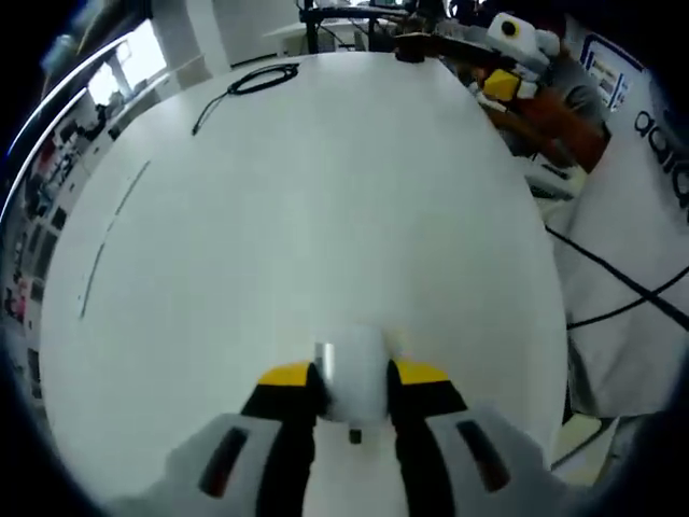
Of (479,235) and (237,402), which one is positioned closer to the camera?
(237,402)

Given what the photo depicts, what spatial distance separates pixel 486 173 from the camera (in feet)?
0.621

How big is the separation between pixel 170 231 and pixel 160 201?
0.067m

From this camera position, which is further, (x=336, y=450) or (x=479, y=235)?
(x=479, y=235)

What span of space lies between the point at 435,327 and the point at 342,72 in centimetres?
44.7

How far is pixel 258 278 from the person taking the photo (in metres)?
0.154

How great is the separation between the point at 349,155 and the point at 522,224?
0.179 meters

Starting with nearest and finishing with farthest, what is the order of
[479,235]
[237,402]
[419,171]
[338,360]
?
1. [338,360]
2. [237,402]
3. [479,235]
4. [419,171]

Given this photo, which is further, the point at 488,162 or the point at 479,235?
the point at 488,162

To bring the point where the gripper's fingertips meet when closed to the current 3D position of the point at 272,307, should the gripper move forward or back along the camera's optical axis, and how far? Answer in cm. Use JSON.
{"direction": "forward", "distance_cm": 2.0}

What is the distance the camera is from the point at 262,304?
5.72 inches

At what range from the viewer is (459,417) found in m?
0.053

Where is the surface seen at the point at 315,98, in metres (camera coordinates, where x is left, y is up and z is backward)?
(0.048, 0.233, -0.271)

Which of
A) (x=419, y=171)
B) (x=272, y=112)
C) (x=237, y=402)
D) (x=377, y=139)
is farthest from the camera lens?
(x=272, y=112)

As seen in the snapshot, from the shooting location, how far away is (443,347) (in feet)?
0.415

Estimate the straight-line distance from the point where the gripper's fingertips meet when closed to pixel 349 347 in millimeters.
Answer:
30

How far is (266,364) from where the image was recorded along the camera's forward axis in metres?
0.127

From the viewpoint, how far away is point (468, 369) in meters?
0.118

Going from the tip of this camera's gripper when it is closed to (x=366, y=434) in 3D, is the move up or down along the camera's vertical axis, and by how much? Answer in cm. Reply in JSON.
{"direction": "down", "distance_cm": 5.6}

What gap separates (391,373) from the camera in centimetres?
9.4

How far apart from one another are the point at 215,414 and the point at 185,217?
185 millimetres

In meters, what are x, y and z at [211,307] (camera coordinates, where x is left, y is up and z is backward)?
(0.103, -0.038, -0.145)

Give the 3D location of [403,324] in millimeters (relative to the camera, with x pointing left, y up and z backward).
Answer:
(-34, -42, -135)

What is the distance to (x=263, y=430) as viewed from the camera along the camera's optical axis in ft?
0.166

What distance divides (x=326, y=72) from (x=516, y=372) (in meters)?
0.518

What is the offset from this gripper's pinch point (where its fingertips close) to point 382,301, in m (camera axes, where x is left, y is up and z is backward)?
(-0.024, 0.023, -0.018)

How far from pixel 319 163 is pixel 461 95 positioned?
300 mm
